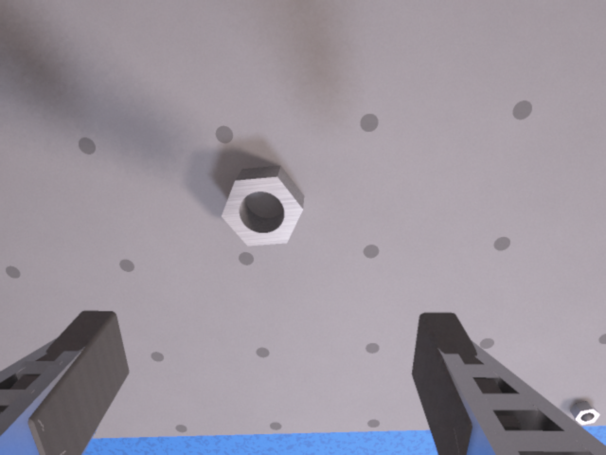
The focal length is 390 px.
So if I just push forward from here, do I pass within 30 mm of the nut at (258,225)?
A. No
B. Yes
B.
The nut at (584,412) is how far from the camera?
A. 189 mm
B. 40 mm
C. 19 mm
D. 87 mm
A.
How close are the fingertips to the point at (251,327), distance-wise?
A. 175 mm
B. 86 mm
B.
